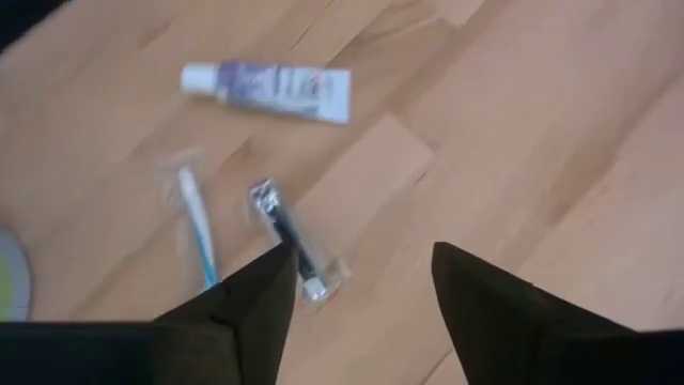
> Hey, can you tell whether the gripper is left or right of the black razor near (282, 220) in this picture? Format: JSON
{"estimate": "right"}
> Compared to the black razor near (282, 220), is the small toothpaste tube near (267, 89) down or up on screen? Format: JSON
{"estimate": "up"}
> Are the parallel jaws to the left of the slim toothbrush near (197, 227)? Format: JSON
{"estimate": false}
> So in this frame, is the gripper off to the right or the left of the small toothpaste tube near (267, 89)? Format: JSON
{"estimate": "right"}
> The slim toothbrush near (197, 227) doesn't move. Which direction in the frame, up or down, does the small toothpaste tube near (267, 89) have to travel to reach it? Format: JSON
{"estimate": "down"}
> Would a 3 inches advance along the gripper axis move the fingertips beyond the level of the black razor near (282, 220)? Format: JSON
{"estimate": false}
